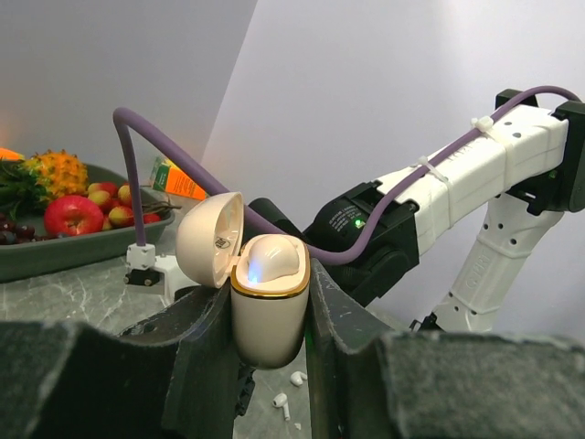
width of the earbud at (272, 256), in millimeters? 14mm
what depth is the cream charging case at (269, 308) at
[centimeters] 9.4cm
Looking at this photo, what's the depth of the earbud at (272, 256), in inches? 4.0in
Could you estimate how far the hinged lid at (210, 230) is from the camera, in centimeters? 9.5cm
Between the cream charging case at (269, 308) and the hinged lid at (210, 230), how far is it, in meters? 0.026m
